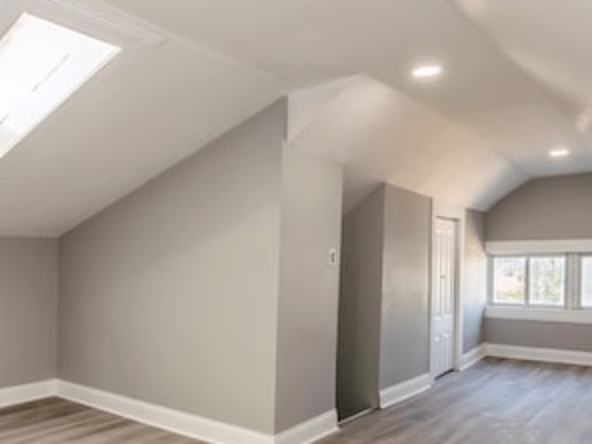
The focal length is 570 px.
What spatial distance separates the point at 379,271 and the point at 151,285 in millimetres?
2137

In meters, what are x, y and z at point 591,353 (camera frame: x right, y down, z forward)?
(3.84, 1.78, 8.00)

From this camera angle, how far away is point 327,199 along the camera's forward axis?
4.43 metres

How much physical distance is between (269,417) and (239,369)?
1.29ft

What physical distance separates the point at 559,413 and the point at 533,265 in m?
3.45

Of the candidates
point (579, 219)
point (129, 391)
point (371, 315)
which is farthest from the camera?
point (579, 219)

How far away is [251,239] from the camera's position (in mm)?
4001

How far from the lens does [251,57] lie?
333cm

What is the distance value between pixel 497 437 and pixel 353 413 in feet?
4.19

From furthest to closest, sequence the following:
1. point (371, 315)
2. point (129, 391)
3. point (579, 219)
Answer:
point (579, 219) → point (371, 315) → point (129, 391)

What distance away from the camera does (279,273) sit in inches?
152

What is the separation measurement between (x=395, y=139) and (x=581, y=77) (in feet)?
6.16

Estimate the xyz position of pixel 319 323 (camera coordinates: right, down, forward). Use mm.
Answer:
(152, 783, 4337)

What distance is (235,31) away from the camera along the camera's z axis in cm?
293

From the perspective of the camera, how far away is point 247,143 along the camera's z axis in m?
4.10

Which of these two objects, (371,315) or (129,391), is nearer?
(129,391)

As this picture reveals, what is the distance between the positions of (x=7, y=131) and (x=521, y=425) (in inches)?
184

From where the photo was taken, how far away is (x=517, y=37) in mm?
2688

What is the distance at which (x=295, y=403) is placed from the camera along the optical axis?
403 cm

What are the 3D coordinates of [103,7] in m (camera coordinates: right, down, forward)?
(-0.90, -0.98, 2.62)

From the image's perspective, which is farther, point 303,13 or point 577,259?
point 577,259

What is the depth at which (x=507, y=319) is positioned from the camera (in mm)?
8518

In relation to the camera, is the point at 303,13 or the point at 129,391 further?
the point at 129,391
